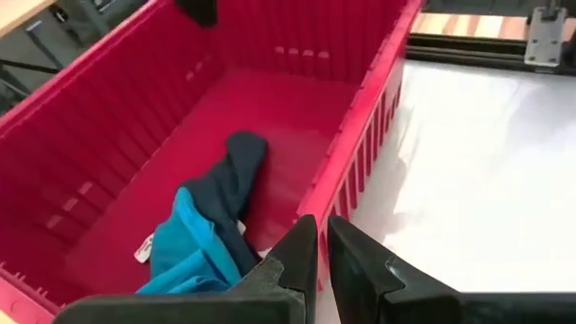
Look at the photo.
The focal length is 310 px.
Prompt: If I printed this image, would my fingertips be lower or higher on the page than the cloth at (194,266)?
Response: higher

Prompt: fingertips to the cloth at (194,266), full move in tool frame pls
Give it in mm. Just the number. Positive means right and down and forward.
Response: -118, 154, 190

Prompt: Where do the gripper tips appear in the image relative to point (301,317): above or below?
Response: above

